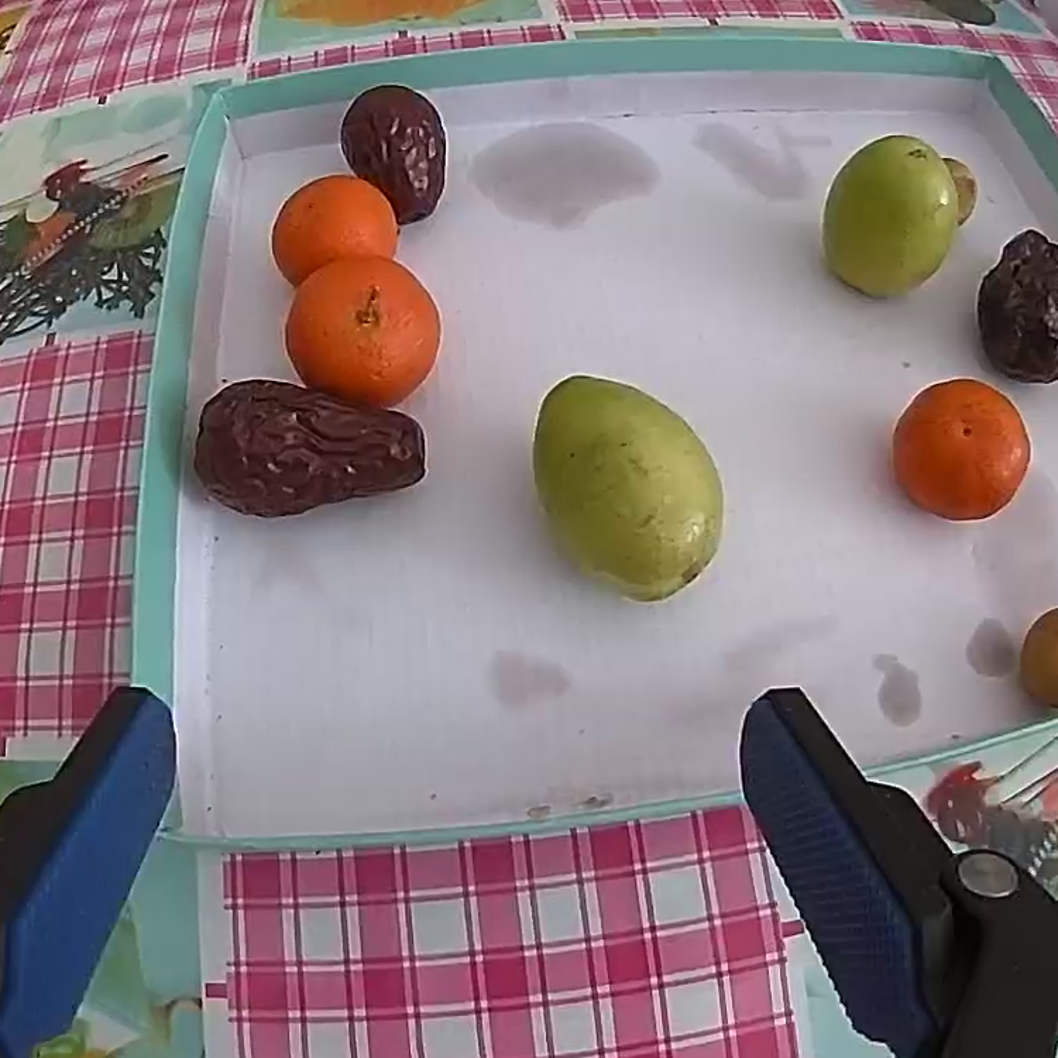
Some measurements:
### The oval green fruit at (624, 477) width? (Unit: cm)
Roughly 4.7 centimetres

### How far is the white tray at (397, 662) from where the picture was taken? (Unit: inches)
Roughly 7.8 inches

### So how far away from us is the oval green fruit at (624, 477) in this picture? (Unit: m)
Roughly 0.178 metres

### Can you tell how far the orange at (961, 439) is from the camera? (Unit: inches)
Roughly 7.2 inches

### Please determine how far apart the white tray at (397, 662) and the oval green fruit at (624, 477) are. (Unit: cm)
Roughly 6.8 centimetres

